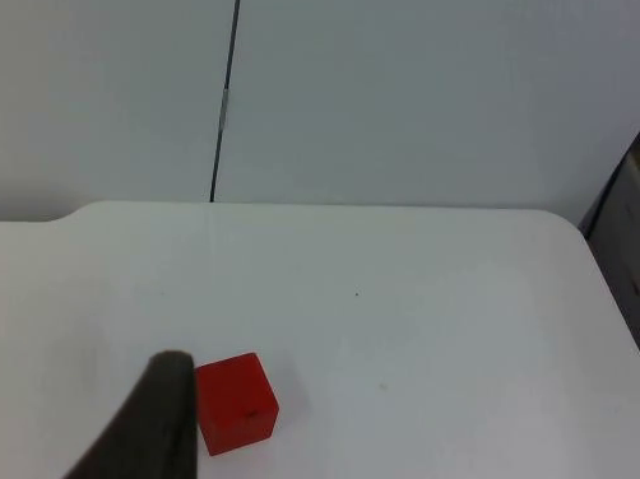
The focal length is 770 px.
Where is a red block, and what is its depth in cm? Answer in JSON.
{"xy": [239, 408], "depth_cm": 55.8}
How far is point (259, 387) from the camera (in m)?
0.571
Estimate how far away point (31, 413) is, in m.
0.592
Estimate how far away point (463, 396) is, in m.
0.643
